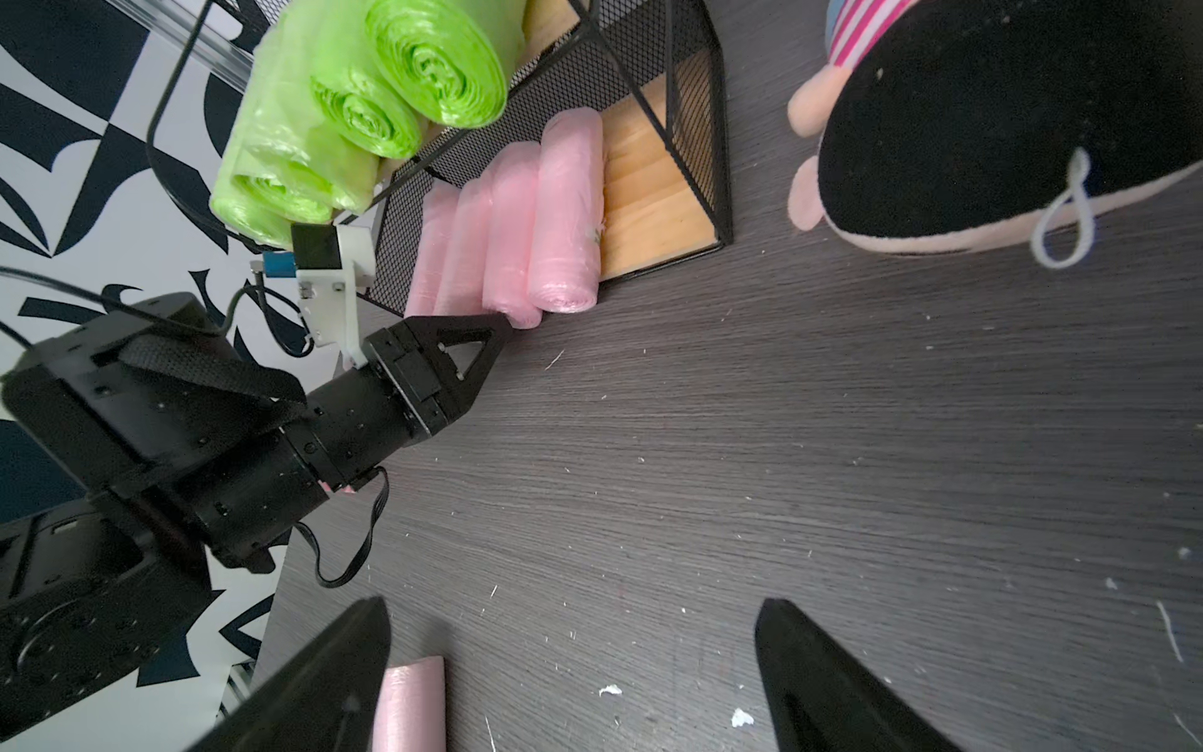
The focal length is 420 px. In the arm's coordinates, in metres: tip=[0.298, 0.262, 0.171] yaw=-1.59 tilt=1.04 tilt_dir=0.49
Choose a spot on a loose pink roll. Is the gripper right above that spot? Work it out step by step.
Loose pink roll: pixel (410, 704)
Going straight down, the gripper lands at: (781, 591)
Error right in the picture ≈ -0.251 m
Error up in the picture ≈ -0.076 m
Picture right, in the arm's axes = (cos(yaw), sin(yaw)) = (cos(-1.59), sin(-1.59)) = (-0.019, -1.000)
Picture up, in the arm's axes = (-sin(yaw), cos(yaw)) = (1.000, -0.019)
Move = error right × picture right + error up × picture up = -0.251 × (-0.019, -1.000) + (-0.076) × (1.000, -0.019) = (-0.071, 0.252) m
New position = tip + move = (0.298, 0.262) + (-0.071, 0.252) = (0.227, 0.514) m
Distance to move = √((-0.071)² + 0.252²) = 0.262 m
Lined up (within 0.02 m)? 0.262 ≥ 0.02, so no
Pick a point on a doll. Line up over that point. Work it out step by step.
Doll: pixel (1009, 117)
Going straight down, the gripper lands at: (781, 591)
Error right in the picture ≈ 0.112 m
Error up in the picture ≈ 0.131 m
Picture right, in the arm's axes = (cos(yaw), sin(yaw)) = (cos(-1.59), sin(-1.59)) = (-0.019, -1.000)
Picture up, in the arm's axes = (-sin(yaw), cos(yaw)) = (1.000, -0.019)
Move = error right × picture right + error up × picture up = 0.112 × (-0.019, -1.000) + 0.131 × (1.000, -0.019) = (0.129, -0.114) m
New position = tip + move = (0.298, 0.262) + (0.129, -0.114) = (0.427, 0.148) m
Distance to move = √(0.129² + (-0.114)²) = 0.172 m
Lined up already (within 0.02 m)? 0.172 ≥ 0.02, so no
